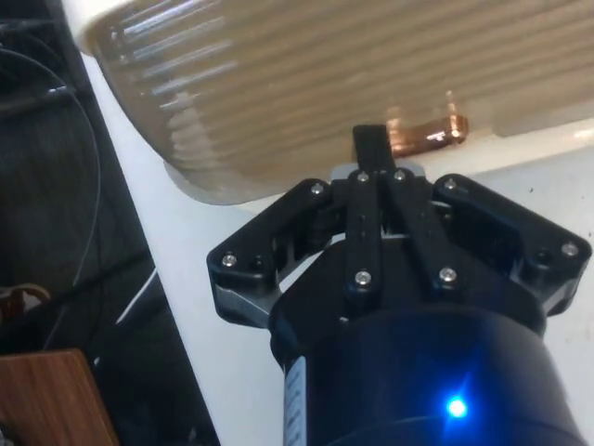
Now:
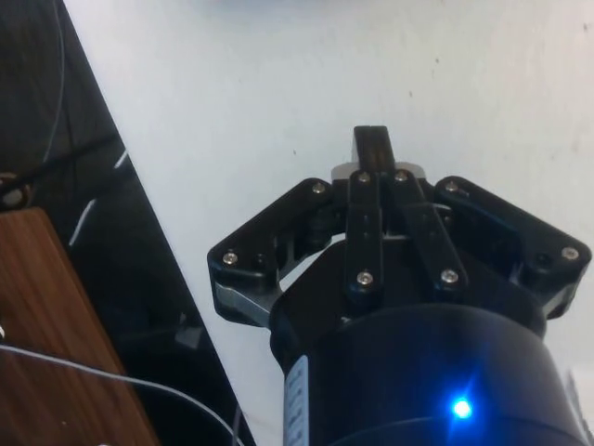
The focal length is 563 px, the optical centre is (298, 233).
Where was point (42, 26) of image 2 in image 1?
[79, 153]
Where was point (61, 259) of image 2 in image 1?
[94, 399]
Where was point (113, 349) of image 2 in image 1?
out of view
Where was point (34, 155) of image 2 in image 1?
[59, 268]
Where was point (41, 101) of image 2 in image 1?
[71, 219]
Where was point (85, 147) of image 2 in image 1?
[113, 268]
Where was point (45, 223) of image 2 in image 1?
[83, 364]
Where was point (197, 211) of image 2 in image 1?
[232, 366]
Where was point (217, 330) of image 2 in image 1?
out of view
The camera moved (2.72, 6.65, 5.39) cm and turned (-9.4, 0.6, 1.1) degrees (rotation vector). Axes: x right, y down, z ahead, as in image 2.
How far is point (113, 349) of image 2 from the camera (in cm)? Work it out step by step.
In image 1: out of view, so can't triangulate
Estimated depth ≈ 79.2 cm
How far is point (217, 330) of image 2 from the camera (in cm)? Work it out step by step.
In image 1: out of view, so can't triangulate
Estimated depth ≈ 65.1 cm
